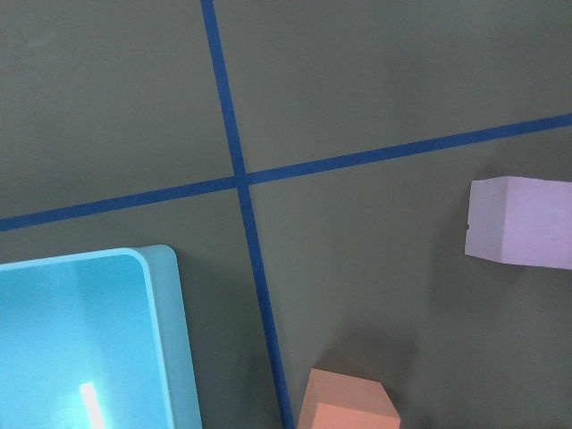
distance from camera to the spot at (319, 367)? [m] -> 0.355 metres
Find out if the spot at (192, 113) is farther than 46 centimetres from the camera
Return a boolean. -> false
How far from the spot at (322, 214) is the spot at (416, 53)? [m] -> 0.157 metres
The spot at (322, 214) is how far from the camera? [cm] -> 35.0 centimetres
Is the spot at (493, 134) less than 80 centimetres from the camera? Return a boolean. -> true
